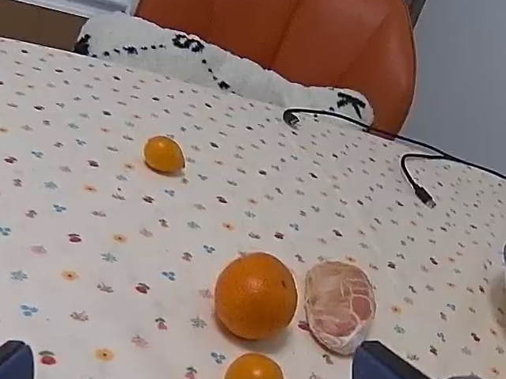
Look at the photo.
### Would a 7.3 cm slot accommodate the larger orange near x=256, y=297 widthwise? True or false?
true

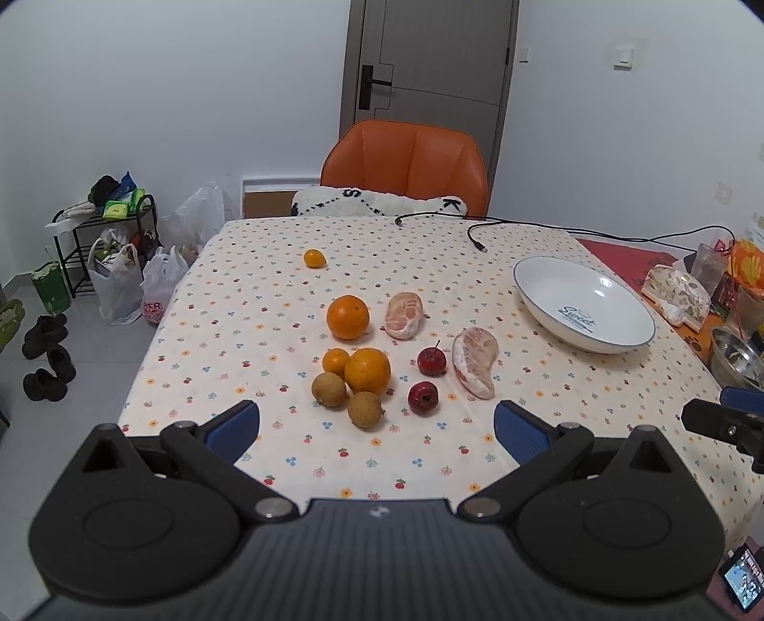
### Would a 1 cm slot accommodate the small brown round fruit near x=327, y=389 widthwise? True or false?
false

